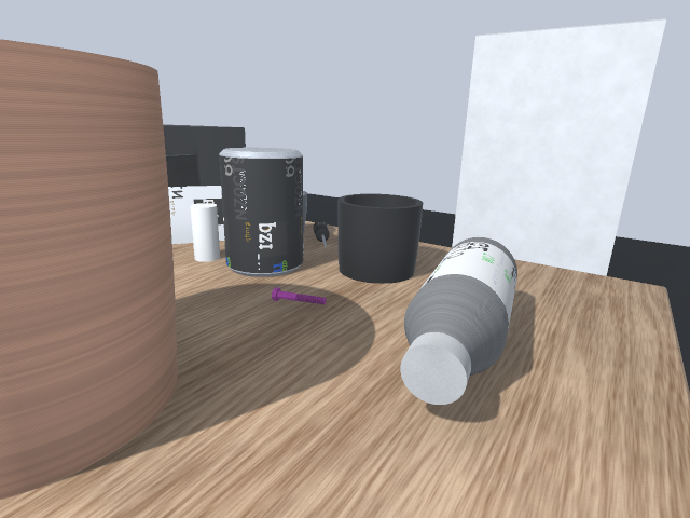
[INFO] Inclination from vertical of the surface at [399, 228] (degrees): 1°
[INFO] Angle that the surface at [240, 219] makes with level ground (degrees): 90°
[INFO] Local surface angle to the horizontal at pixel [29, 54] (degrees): 90°
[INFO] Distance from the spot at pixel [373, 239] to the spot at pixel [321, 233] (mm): 142 millimetres
